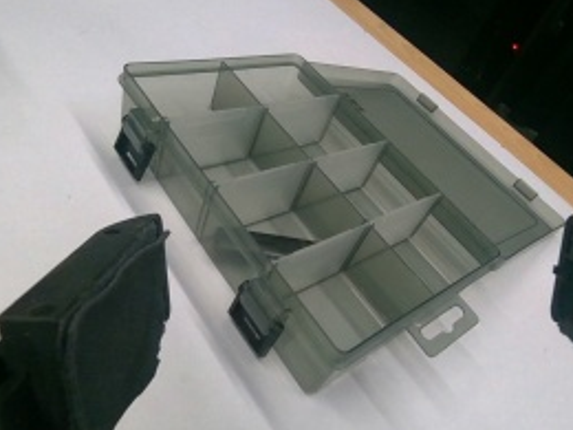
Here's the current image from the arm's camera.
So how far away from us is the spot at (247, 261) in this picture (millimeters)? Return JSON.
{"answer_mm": 214}

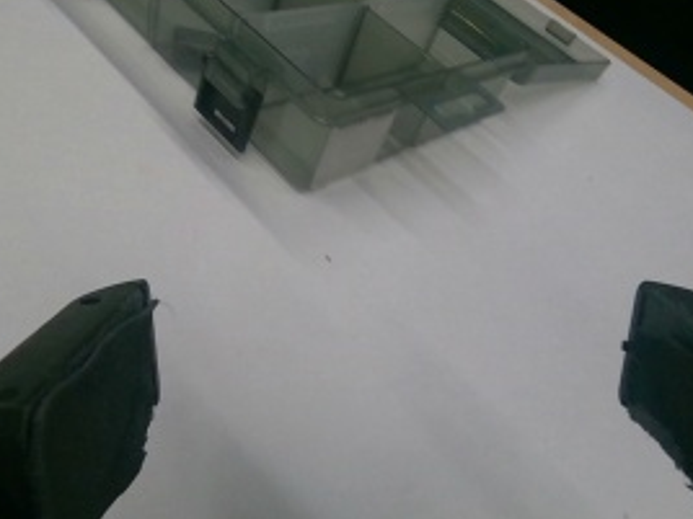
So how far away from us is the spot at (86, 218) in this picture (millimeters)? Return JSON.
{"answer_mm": 166}

